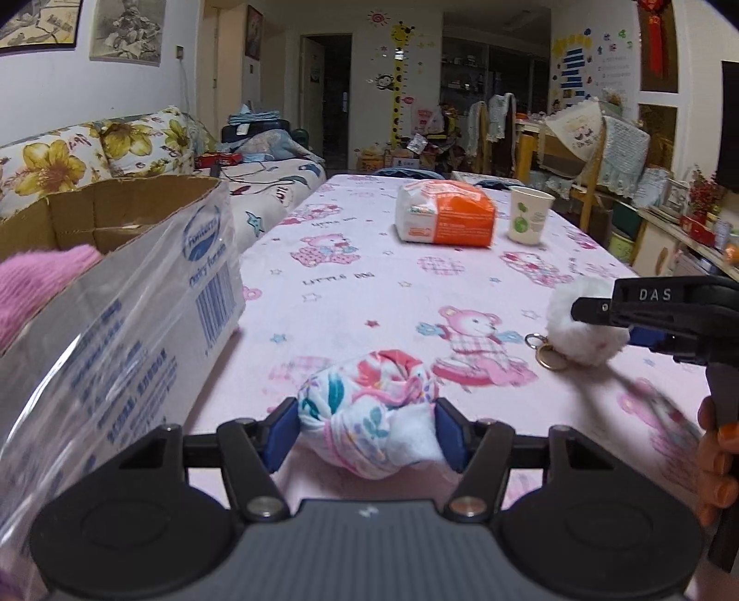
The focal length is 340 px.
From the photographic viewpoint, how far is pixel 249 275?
299 mm

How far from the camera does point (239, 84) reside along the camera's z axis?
198.7cm

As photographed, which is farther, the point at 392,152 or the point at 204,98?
the point at 392,152

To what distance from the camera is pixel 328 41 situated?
300.4cm

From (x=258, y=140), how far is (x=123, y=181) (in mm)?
1536

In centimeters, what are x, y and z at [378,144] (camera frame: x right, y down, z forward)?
(11.3, -196.4, 339.3)

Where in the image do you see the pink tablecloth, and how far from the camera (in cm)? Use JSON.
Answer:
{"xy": [370, 296], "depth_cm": 27.2}

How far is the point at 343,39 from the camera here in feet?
9.442

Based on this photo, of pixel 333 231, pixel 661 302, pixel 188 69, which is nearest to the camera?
pixel 661 302

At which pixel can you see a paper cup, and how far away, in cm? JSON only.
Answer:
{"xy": [529, 215], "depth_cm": 39.6}

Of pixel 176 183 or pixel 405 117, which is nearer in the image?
pixel 176 183

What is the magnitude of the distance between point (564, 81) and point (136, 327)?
313.3cm

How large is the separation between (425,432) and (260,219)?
0.796 m

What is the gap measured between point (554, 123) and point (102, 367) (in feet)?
6.268

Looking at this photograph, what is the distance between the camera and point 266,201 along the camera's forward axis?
0.872 m

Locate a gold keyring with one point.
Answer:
[550,358]

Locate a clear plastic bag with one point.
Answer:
[139, 324]

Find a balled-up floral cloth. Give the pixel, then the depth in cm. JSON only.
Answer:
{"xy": [365, 416], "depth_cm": 12.0}

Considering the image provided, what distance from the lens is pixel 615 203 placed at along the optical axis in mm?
1387

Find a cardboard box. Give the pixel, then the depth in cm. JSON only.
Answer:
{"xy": [116, 213], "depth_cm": 18.5}

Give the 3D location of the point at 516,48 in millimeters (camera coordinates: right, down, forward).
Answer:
(1781, -3317, 2830)

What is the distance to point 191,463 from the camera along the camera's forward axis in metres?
0.084

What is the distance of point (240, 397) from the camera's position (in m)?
0.174
